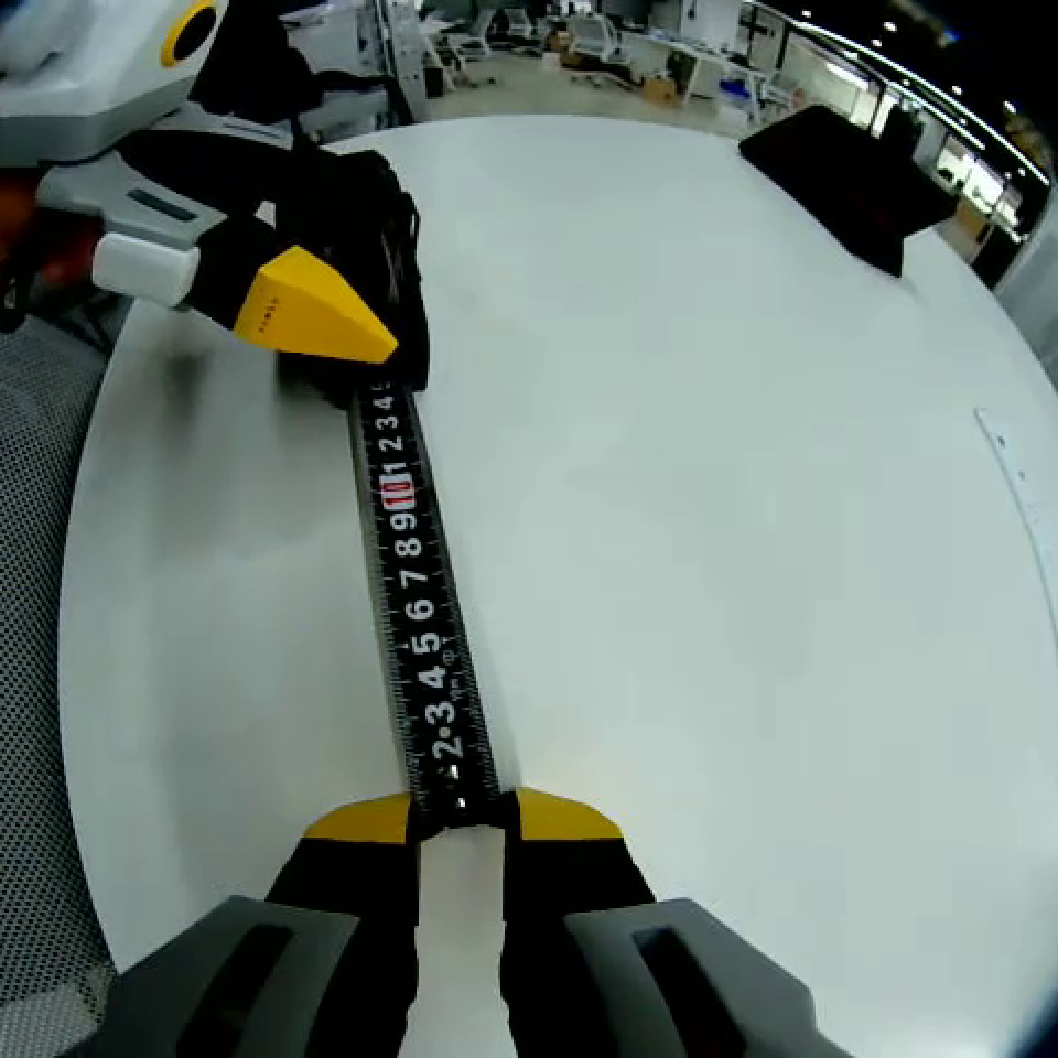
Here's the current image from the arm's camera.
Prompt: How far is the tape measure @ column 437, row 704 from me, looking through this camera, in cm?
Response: 11.6 cm

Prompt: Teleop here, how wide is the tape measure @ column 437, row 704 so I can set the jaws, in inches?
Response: 0.9 in

